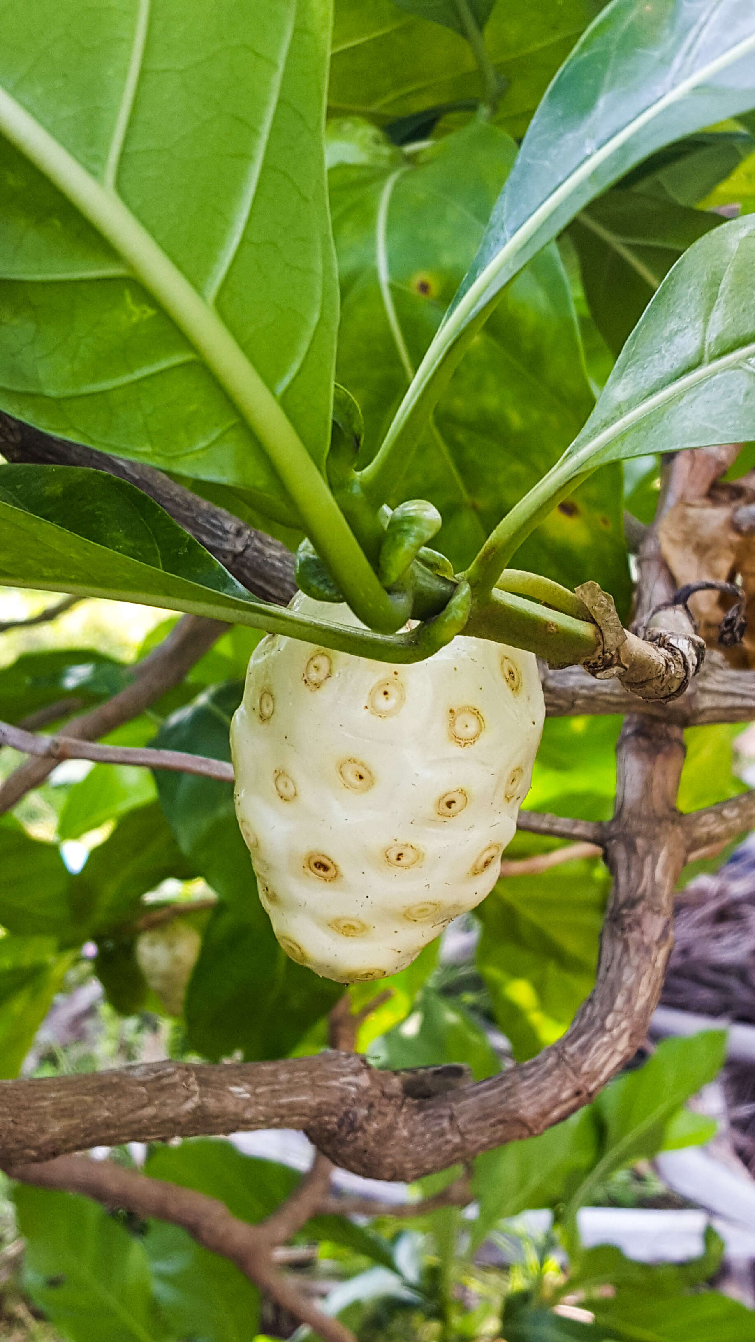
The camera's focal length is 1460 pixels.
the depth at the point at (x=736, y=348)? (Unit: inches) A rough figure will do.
12 inches
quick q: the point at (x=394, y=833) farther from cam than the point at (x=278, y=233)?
yes
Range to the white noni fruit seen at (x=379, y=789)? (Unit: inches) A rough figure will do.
12 inches
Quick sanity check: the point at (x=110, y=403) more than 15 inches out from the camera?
no
